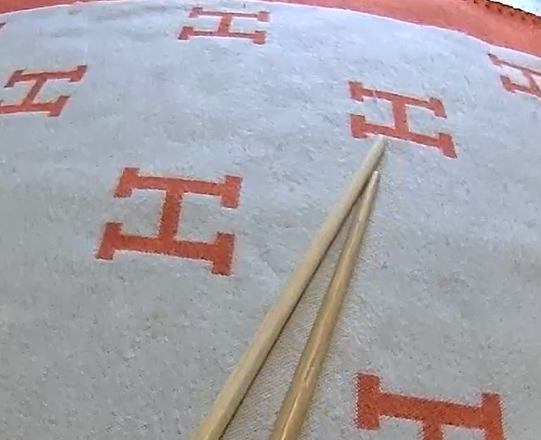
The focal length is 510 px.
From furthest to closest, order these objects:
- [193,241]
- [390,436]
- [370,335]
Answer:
[193,241], [370,335], [390,436]

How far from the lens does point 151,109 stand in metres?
0.218

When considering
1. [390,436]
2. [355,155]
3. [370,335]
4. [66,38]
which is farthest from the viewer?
[66,38]

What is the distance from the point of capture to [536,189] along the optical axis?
7.82 inches

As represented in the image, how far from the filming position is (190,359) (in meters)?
0.139

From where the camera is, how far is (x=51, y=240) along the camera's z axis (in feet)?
0.550

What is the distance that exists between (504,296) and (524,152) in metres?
0.090

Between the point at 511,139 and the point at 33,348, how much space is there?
8.59 inches

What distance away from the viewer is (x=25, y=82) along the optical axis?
0.240 m

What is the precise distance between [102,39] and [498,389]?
0.259 metres

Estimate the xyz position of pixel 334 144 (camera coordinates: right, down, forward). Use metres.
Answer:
(0.026, -0.031, 0.204)

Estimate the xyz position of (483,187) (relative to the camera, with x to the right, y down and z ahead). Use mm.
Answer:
(86, -17, 195)

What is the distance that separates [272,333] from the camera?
0.146 m

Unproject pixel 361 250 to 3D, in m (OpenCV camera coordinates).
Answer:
(0.031, 0.010, 0.168)

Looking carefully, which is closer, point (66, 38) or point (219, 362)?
point (219, 362)

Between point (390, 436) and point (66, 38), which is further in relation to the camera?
point (66, 38)

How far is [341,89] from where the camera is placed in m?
0.232

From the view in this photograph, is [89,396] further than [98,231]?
No

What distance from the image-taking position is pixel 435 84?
0.244 meters

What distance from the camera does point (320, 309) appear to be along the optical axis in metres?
0.149

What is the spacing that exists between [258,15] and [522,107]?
0.506ft

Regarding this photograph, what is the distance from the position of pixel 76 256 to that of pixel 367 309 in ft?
0.321

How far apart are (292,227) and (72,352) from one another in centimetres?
8.3
